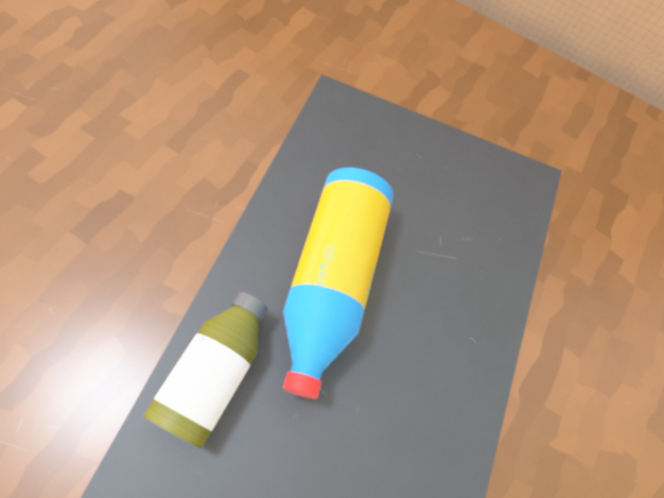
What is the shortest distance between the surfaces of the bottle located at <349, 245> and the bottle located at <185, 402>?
15 mm
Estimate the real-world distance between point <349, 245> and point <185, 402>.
185 mm
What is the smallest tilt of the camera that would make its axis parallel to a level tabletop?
65°
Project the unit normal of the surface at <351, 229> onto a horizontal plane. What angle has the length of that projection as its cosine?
85°
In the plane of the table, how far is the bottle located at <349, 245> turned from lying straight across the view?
75°
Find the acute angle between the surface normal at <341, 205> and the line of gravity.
22°
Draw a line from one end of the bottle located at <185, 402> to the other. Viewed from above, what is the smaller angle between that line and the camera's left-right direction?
63°
